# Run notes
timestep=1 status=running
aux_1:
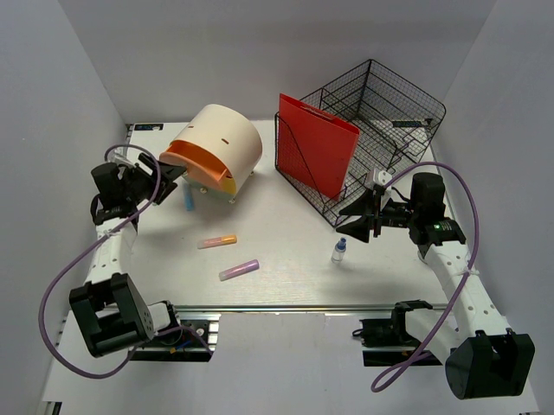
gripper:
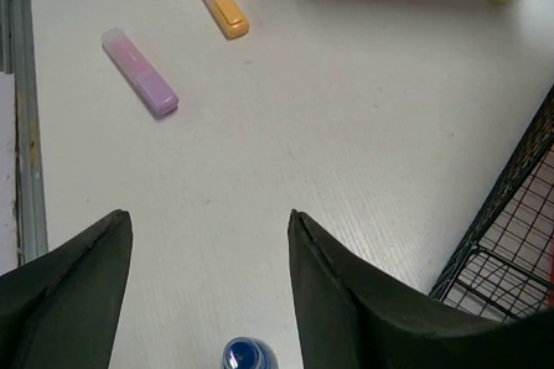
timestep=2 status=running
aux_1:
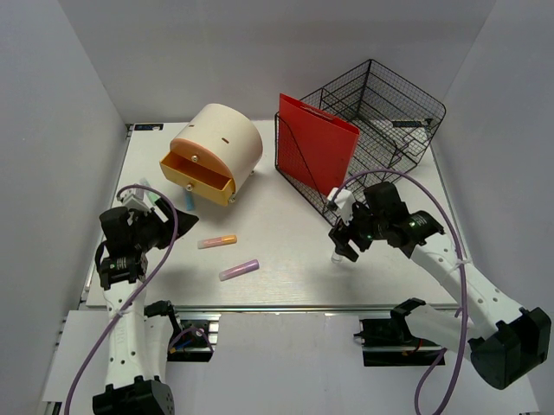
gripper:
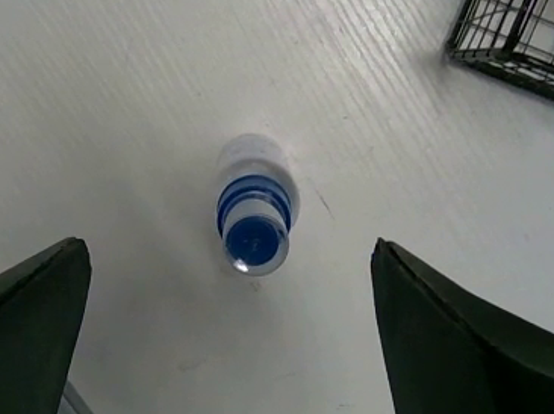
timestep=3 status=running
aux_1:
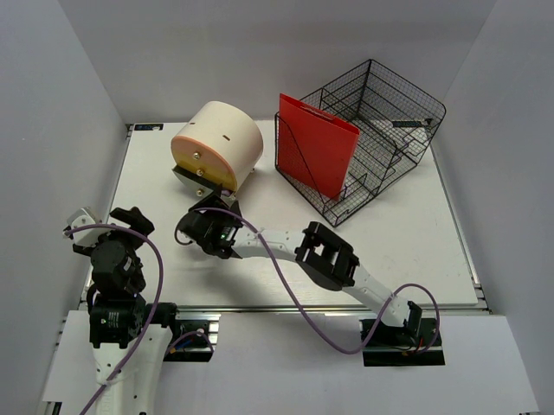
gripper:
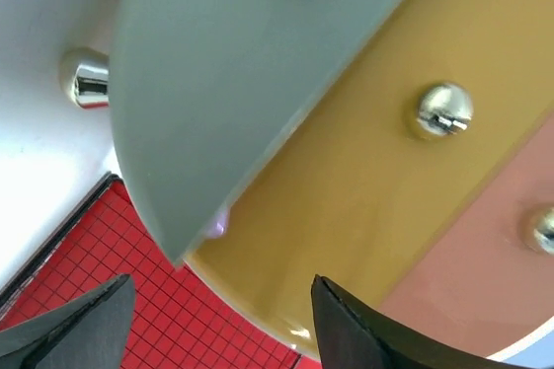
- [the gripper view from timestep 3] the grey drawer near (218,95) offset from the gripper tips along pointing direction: 1.4 inches
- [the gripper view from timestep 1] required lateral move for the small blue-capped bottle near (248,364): Right
